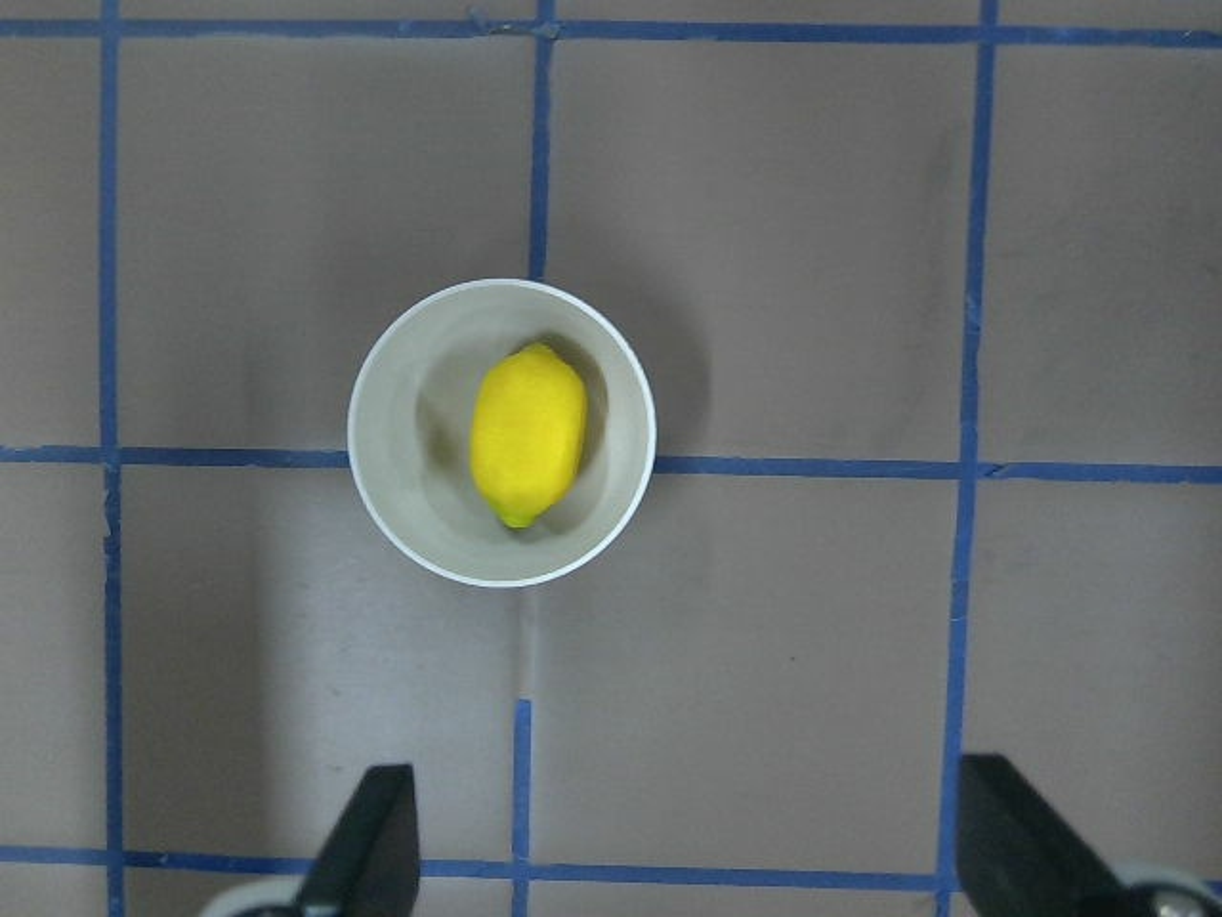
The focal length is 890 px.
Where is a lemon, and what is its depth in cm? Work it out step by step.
Location: (527, 425)
Edges: (514, 528), (540, 343)
Span in the image = √((540 - 514)² + (528 - 343)²) = 187 px
Actual span ≈ 9.7 cm
Depth = focal length × actual span / span in the image = 890 × 9.7 / 187 = 46.2 cm
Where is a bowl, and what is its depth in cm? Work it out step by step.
Location: (422, 373)
Edges: (348, 432), (655, 432)
Span in the image = 655 - 348 = 307 px
Actual span ≈ 15.0 cm
Depth = focal length × actual span / span in the image = 890 × 15.0 / 307 = 43.5 cm
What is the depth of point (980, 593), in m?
0.50
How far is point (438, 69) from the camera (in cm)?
49.0
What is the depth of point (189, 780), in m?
0.52
